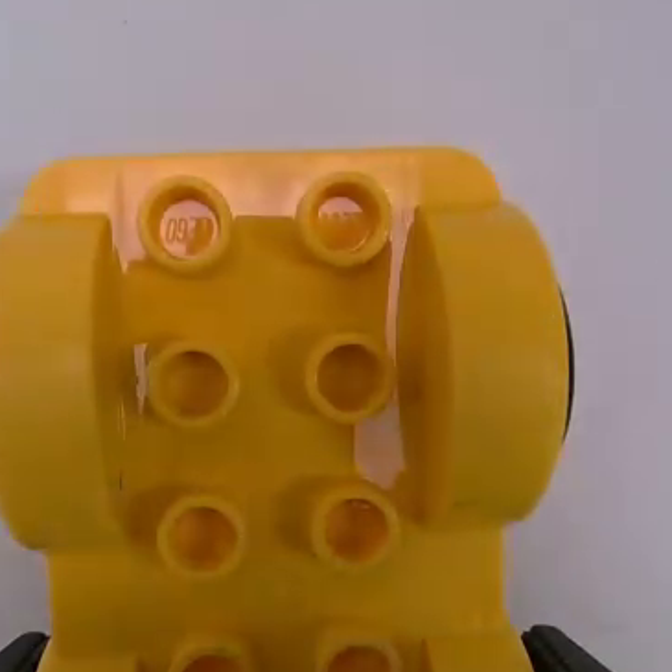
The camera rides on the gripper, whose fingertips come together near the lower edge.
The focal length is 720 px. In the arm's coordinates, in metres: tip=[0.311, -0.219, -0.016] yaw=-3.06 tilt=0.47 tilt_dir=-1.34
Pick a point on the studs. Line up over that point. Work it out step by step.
Studs: pixel (203, 538)
Going straight down, the gripper lands at: (293, 670)
Error right in the picture ~ -0.008 m
Error up in the picture ~ 0.021 m
Picture right, in the arm's axes = (cos(yaw), sin(yaw)) = (cos(-3.06), sin(-3.06)) = (-0.997, -0.082)
Picture up, in the arm's axes = (-sin(yaw), cos(yaw)) = (0.082, -0.997)
Move = error right * picture right + error up * picture up = -0.008 * (-0.997, -0.082) + 0.021 * (0.082, -0.997) = (0.010, -0.020) m
New position = tip + move = (0.311, -0.219) + (0.010, -0.020) = (0.321, -0.239) m
Distance to move = sqrt(0.010**2 + (-0.020)**2) = 0.022 m
Already lined up (within 0.02 m)? 0.022 >= 0.02, so no
